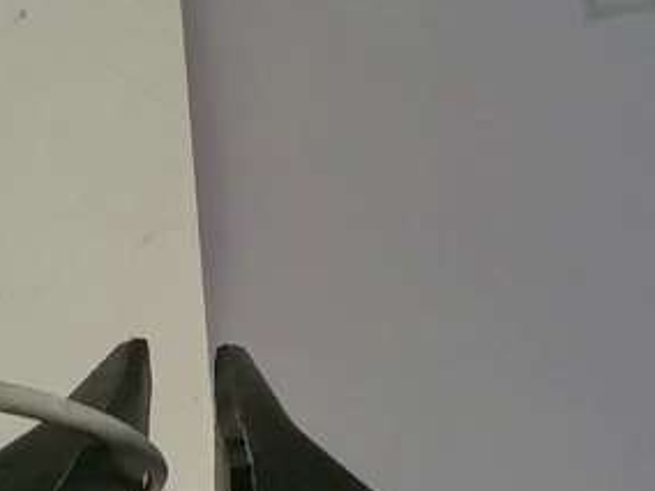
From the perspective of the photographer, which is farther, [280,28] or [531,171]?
[280,28]

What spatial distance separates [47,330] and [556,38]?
13.55 inches

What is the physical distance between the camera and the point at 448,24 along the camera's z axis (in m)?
0.577

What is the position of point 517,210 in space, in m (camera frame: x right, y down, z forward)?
(0.117, -0.021, 0.581)

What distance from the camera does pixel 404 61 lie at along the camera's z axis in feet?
1.940

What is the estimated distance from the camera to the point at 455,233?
598mm

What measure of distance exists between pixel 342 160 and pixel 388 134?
0.120 feet

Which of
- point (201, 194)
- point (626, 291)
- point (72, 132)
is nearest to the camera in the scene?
point (72, 132)

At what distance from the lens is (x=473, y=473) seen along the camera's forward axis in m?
0.622

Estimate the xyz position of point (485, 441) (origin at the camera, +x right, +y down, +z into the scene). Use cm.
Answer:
(10.4, 13.1, 61.6)

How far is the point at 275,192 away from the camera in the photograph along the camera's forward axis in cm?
64.2

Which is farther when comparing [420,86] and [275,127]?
[275,127]

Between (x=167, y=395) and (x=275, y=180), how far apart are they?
0.168 metres

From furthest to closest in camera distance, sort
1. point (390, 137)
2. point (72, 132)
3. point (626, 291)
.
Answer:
point (390, 137) > point (626, 291) > point (72, 132)

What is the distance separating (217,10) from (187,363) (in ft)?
0.822

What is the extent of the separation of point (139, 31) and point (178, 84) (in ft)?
0.183

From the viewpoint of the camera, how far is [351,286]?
63.2 cm

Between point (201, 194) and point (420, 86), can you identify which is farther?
point (201, 194)

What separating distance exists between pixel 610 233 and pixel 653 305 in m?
0.049

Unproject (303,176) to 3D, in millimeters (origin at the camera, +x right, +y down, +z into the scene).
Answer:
(-18, -48, 631)

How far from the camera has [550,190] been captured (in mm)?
572

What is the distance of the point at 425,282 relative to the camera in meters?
0.612

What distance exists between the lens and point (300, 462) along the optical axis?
93mm
